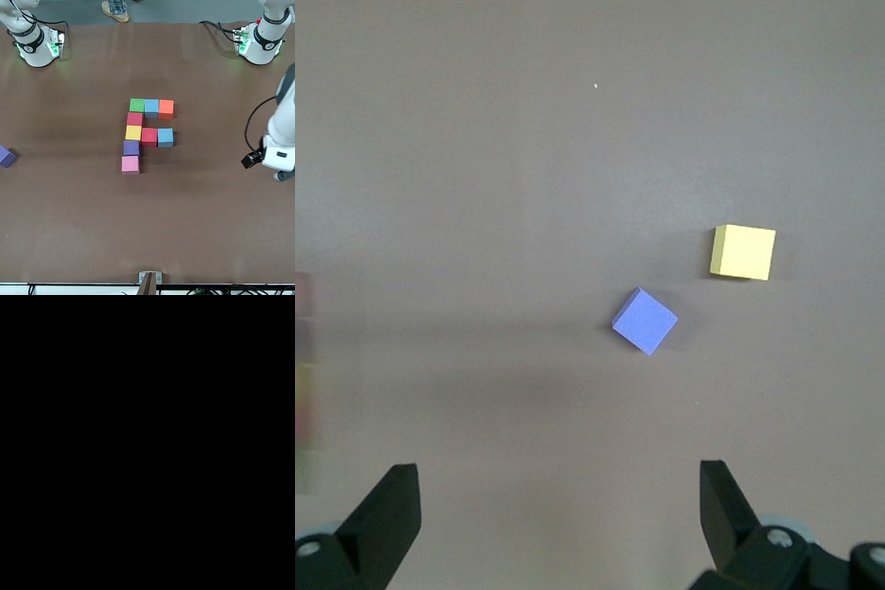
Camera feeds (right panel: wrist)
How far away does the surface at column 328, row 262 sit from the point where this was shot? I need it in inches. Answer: 26.2
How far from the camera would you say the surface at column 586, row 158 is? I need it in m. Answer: 0.636
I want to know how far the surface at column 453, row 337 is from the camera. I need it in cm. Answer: 66.8
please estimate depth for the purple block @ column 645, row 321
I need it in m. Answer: 0.595
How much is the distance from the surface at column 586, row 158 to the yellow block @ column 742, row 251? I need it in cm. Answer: 23.8
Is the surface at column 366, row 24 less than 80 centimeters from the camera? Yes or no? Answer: yes
